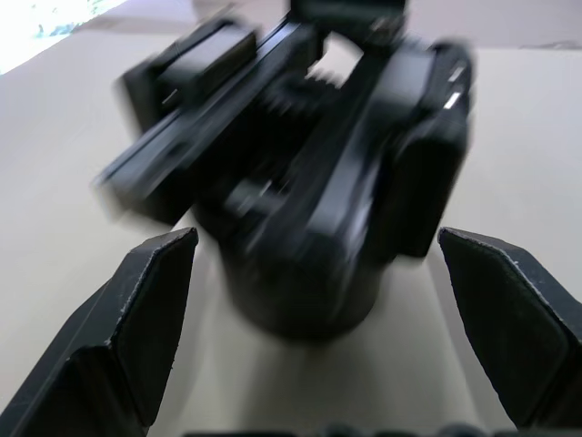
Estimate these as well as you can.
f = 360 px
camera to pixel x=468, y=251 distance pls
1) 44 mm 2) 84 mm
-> 2
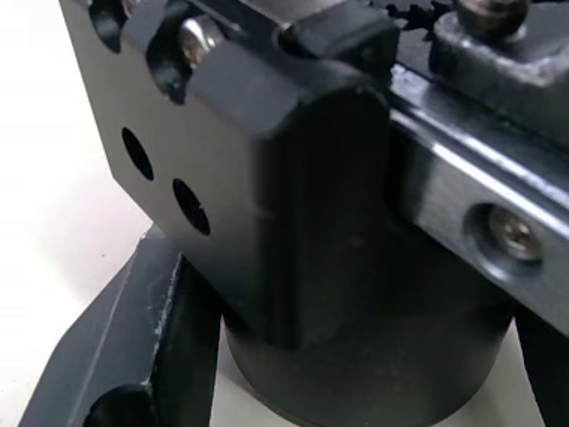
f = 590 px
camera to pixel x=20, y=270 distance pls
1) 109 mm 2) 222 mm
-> 1
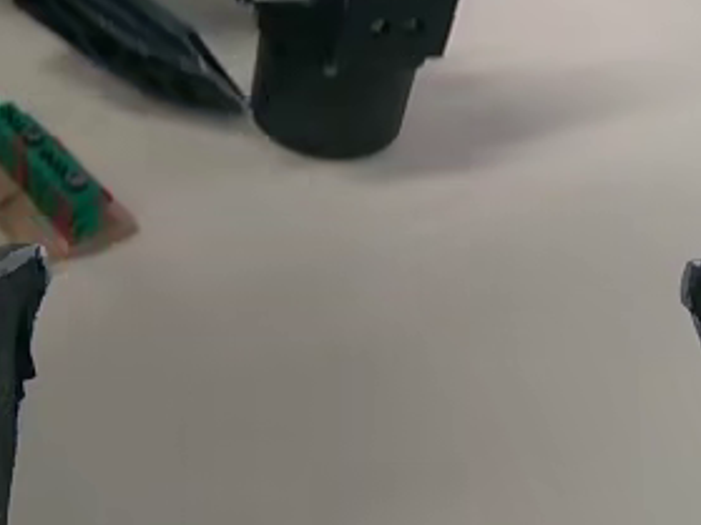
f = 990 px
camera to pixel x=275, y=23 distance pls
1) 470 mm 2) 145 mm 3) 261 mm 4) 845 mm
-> 3
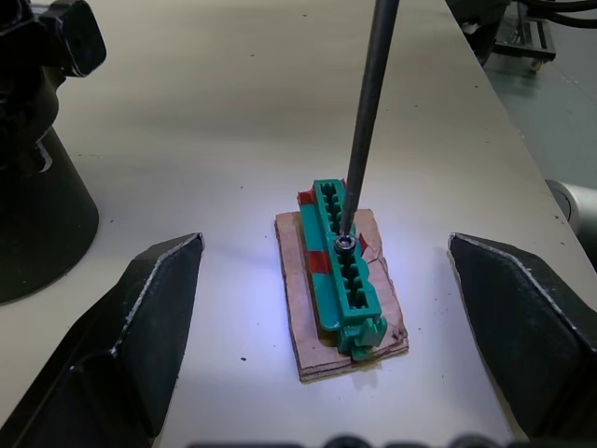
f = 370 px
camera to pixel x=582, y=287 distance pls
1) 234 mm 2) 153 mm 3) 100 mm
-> 3
